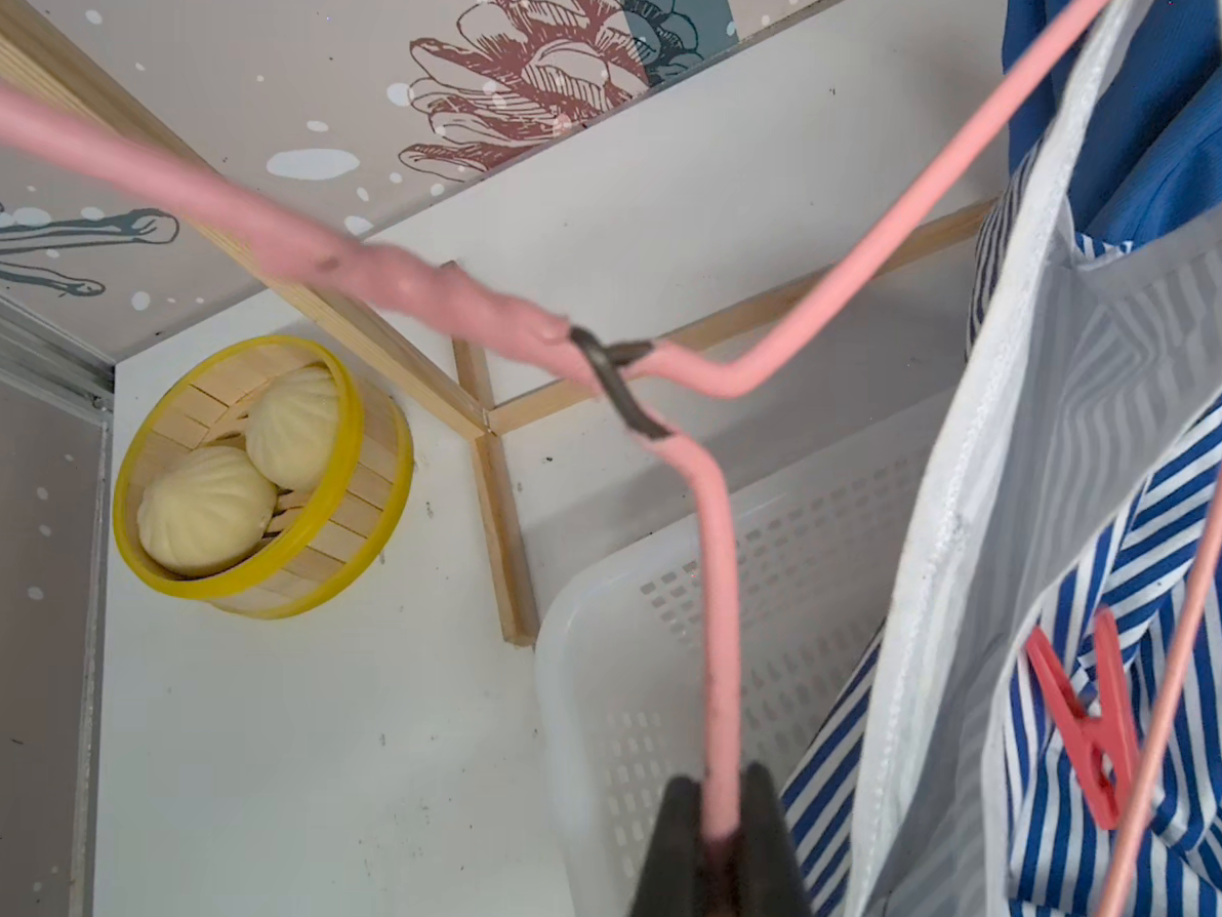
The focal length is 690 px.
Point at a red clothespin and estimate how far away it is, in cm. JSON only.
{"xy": [1097, 738], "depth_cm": 23.7}
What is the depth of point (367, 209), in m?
0.607
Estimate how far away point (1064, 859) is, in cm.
23.8
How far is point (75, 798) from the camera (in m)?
0.473
